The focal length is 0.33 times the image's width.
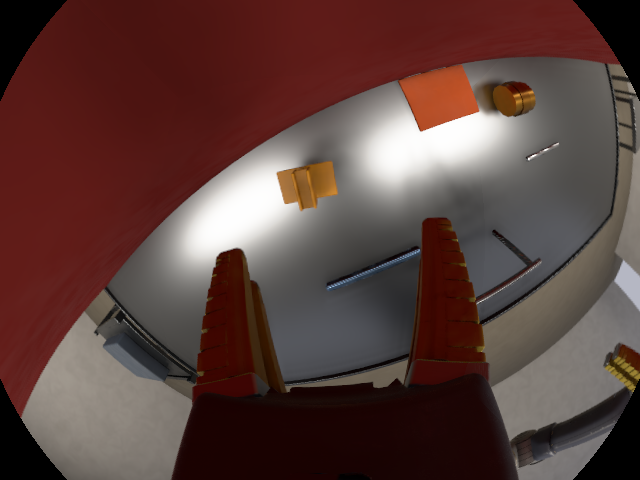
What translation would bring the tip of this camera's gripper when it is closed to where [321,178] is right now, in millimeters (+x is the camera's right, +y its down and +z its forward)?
(-8, -99, 137)

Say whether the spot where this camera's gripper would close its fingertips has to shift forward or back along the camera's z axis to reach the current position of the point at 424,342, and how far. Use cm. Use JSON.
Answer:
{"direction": "back", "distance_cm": 9.0}

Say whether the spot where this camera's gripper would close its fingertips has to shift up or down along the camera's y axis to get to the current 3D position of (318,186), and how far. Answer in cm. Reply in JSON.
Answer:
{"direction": "up", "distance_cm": 8.9}

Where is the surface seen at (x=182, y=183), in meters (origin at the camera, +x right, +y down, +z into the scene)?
(-0.121, -0.050, 0.153)

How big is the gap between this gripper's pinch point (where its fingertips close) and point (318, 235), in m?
0.187

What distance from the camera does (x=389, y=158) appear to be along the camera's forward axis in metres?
0.269

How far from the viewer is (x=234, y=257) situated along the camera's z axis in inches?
5.08

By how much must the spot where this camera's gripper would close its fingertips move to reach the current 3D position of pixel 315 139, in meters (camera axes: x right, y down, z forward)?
(-0.016, -0.148, 0.114)

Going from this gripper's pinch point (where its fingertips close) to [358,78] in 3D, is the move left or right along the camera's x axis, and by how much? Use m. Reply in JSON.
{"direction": "right", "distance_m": 0.020}

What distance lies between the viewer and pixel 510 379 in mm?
3218

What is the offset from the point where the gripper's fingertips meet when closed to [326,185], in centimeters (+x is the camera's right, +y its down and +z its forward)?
(-0.1, -9.0, 14.2)

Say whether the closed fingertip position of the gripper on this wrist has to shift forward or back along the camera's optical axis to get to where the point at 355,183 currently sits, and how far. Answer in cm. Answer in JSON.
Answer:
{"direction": "forward", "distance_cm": 14.3}

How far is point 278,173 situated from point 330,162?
7.4cm

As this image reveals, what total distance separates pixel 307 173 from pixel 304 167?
44mm

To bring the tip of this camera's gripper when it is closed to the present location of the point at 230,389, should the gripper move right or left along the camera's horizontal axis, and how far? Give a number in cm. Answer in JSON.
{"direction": "left", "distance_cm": 3.8}

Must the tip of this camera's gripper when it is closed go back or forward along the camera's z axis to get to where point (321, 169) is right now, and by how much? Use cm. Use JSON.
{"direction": "forward", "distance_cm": 13.1}

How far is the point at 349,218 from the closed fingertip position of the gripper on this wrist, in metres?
0.179

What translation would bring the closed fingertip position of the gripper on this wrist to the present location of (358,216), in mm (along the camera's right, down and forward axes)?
(48, -49, 168)

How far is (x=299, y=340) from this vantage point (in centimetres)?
47.4

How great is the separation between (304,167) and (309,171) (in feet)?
0.126
